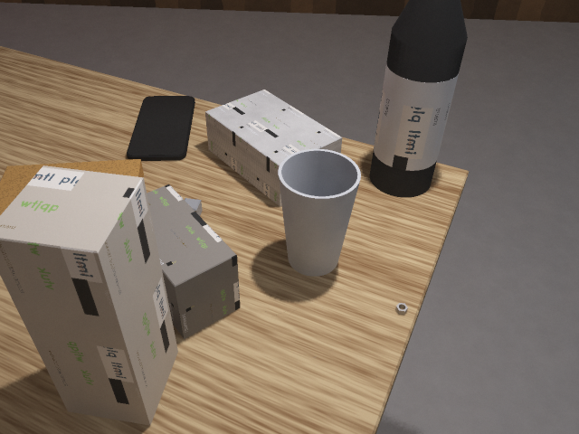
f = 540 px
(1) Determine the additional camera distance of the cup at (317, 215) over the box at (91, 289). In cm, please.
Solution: Approx. 16.0 centimetres.
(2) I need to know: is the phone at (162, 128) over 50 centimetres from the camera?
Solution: Yep.
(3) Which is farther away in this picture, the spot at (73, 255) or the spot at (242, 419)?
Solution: The spot at (242, 419).
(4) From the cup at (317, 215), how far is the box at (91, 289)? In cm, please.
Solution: Approx. 21.8 centimetres.
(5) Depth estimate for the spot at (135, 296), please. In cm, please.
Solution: Approx. 35.4 centimetres.
